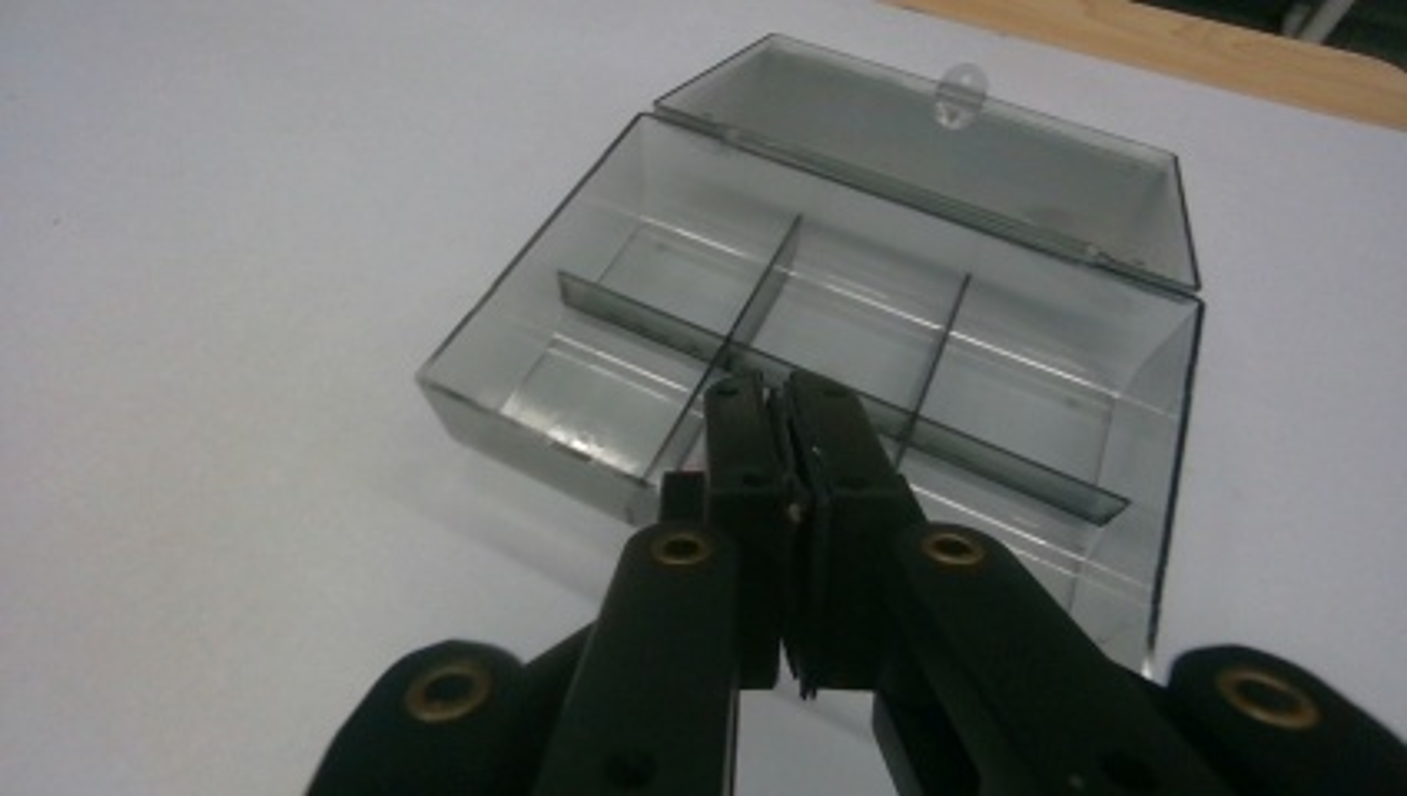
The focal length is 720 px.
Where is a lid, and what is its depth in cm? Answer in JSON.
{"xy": [1046, 184], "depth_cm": 29.0}
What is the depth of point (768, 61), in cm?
32.8
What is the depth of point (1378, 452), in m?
0.229
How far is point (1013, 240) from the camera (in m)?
0.222
